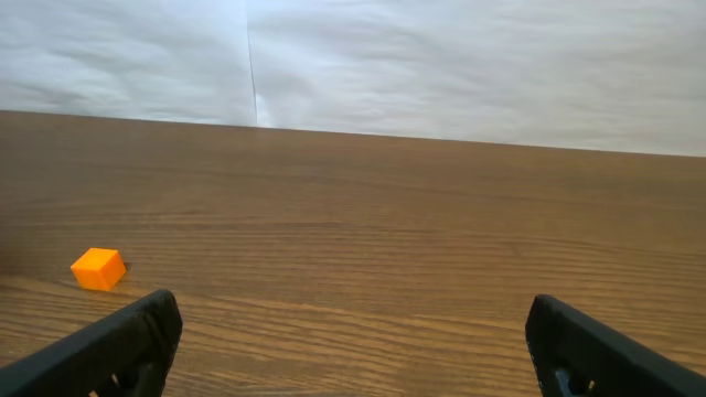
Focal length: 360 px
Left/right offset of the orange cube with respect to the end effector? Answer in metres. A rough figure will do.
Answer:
left by 0.22 m
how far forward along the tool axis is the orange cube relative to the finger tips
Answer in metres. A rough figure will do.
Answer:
roughly 0.17 m
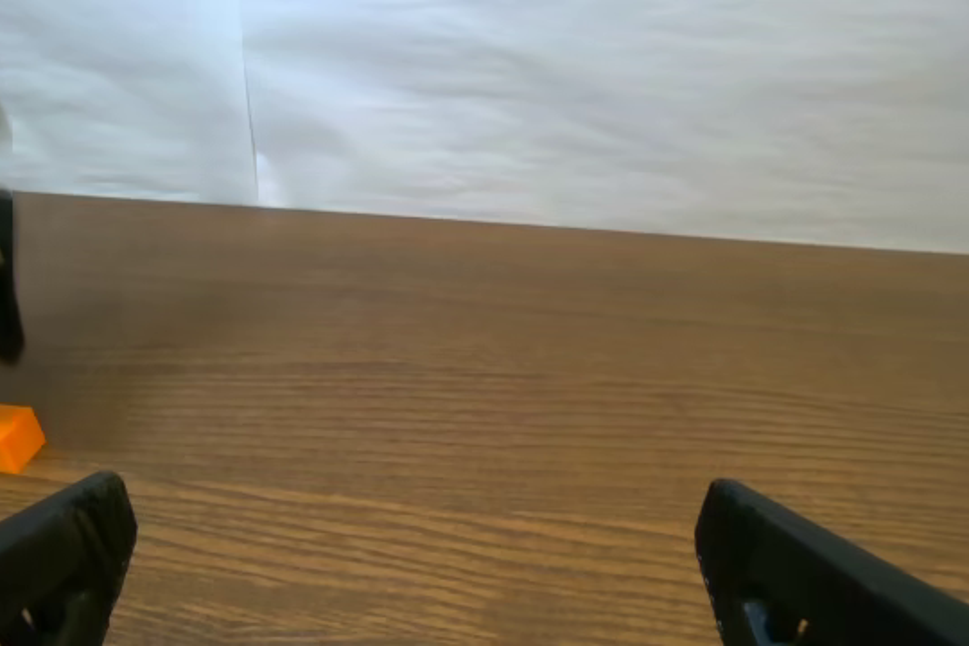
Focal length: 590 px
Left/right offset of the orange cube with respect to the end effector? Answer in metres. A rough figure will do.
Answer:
left by 0.22 m
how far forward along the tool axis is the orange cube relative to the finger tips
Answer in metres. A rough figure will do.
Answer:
roughly 0.17 m
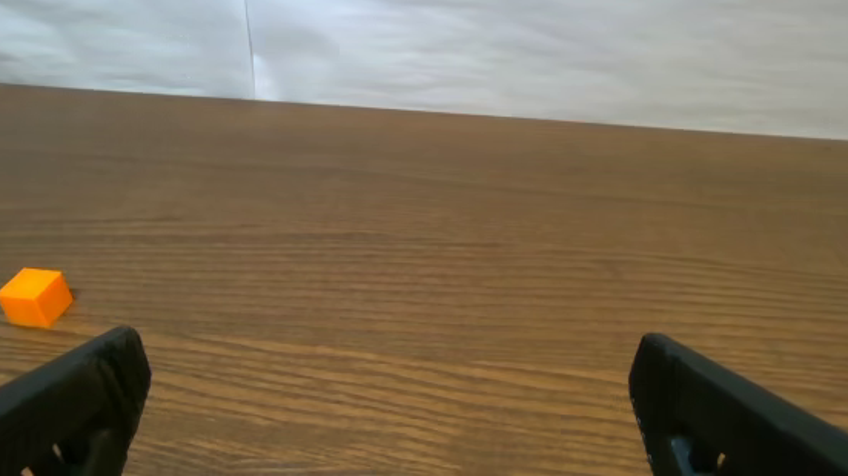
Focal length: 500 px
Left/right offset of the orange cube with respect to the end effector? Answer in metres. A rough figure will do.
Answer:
left by 0.22 m
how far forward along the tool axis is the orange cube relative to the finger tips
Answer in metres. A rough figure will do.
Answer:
roughly 0.17 m
